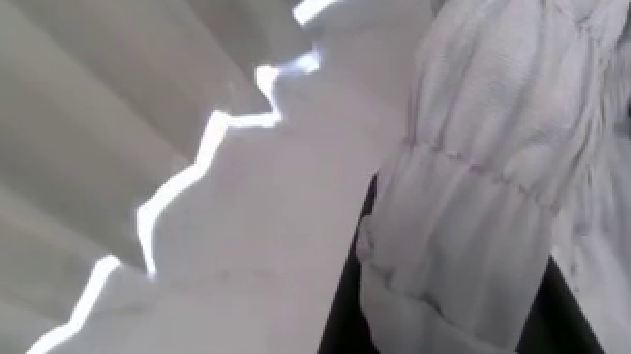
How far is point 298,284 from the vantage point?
1.280 m

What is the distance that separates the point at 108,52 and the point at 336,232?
0.522 meters

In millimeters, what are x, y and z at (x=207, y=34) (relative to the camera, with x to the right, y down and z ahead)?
(-202, -273, 1323)

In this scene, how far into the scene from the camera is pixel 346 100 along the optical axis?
4.754 ft

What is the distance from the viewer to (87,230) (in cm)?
132.9

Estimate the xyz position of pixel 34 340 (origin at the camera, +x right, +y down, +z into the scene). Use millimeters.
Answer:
(-554, 325, 1381)

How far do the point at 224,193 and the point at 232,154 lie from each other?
9.4cm

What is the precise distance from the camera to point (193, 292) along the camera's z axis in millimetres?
1355

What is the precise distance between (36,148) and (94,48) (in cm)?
19.8

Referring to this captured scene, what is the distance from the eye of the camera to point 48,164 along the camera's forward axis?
123.5 cm

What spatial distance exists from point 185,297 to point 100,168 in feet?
0.974

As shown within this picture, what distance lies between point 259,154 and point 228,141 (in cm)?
8.5

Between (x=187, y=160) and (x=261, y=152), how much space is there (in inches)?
6.24

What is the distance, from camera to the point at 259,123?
4.895 feet

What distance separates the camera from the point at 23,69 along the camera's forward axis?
1.128 meters

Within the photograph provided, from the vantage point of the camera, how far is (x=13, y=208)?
1.208 m

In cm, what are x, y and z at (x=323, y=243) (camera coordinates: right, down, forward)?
(1.9, 12.8, 130.2)

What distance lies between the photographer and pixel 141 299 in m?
1.391
